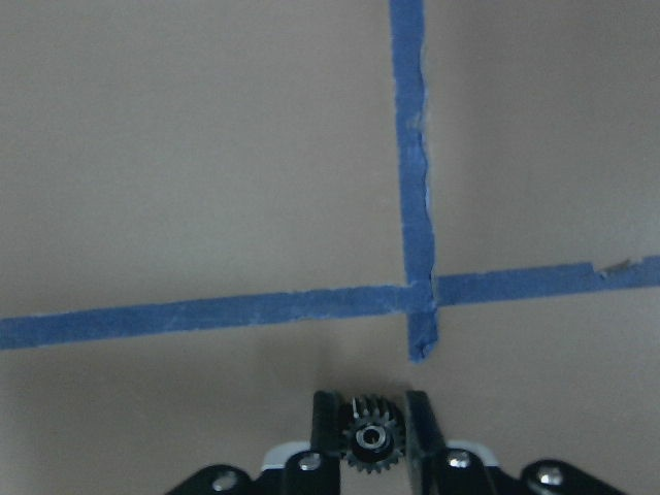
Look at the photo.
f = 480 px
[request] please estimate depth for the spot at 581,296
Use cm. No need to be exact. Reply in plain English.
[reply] Along the camera's viewing axis, the spot at 581,296 is 15cm out.
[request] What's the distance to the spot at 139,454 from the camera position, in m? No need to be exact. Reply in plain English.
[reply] The spot at 139,454 appears at a camera distance of 0.16m.
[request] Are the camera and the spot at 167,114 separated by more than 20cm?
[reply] No
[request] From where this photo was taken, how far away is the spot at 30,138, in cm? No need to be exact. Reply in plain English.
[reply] The estimated depth of the spot at 30,138 from the camera is 14cm.
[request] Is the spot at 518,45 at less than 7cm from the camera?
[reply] No
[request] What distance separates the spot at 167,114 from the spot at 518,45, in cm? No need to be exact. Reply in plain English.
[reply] The estimated distance from the spot at 518,45 to the spot at 167,114 is 11cm.
